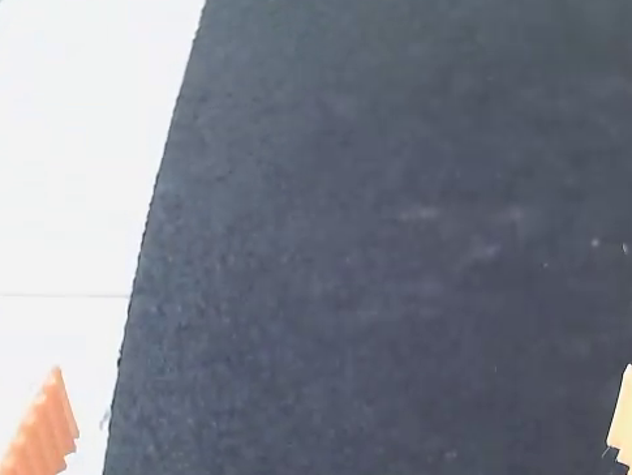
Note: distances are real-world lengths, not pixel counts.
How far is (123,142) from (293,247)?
0.174 m

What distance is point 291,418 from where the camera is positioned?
38.8 cm

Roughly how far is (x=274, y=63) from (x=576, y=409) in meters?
0.327

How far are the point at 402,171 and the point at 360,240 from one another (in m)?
0.057

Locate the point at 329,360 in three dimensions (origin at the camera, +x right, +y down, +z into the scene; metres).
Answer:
(0.007, 0.069, 0.401)

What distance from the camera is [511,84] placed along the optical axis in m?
0.486

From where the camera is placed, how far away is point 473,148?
1.514 feet

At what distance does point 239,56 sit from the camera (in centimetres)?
53.7

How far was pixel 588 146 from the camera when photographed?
45.0 centimetres

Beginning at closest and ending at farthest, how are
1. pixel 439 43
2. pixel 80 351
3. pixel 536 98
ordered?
pixel 80 351, pixel 536 98, pixel 439 43

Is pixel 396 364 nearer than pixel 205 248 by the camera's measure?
Yes

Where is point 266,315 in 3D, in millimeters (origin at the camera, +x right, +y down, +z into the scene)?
(-29, 45, 421)

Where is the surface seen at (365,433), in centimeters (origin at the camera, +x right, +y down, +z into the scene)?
(2.6, 10.6, 37.7)

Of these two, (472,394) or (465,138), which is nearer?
(472,394)

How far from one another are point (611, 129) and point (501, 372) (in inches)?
7.64

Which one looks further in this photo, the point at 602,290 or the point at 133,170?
the point at 133,170

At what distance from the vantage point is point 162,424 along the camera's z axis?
39.5 cm

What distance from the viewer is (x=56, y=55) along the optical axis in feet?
1.949

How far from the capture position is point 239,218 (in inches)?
18.06

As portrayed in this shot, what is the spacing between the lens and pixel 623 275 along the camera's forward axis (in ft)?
1.311

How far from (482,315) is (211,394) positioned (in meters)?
0.162

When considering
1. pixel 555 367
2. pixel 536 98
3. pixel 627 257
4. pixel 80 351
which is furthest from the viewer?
pixel 536 98

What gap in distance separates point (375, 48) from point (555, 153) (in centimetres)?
15.8
